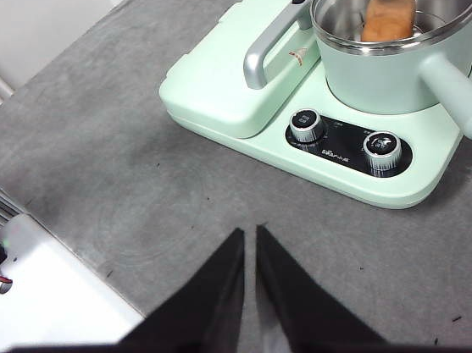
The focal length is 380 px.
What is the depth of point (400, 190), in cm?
34.2
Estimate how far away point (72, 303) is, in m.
0.44
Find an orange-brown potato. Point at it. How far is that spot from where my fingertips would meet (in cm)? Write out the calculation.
Where the fingertips would meet: pixel (251, 240), depth ≈ 12.3 cm
Orange-brown potato: pixel (391, 12), depth ≈ 36.5 cm
Ahead = object depth − fingertip depth = 36.5 − 12.3 = 24.2 cm
Right of the fingertips ≈ 13.4 cm
Down from the fingertips ≈ -15.9 cm
Distance = √(ahead² + right² + down²) = √(24.2² + 13.4² + (-15.9)²) = 31.9 cm
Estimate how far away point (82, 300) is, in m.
0.44
